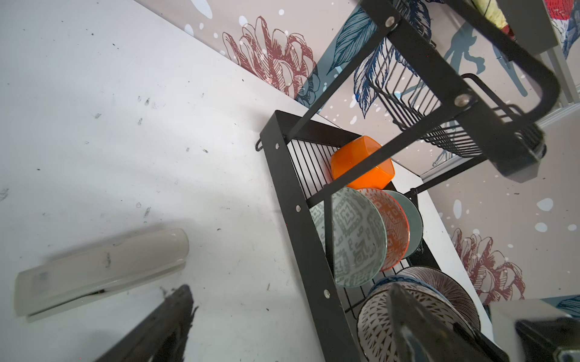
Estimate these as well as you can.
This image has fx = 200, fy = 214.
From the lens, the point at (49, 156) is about nineteen centimetres away.
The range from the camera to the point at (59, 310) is fifteen centimetres.
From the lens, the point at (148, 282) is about nineteen centimetres away.
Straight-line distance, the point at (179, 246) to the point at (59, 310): nine centimetres.
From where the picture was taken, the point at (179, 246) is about eighteen centimetres away.
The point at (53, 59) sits twenty-four centimetres from the camera.
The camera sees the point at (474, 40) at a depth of forty-eight centimetres.
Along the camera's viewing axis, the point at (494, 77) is fifty-five centimetres out.
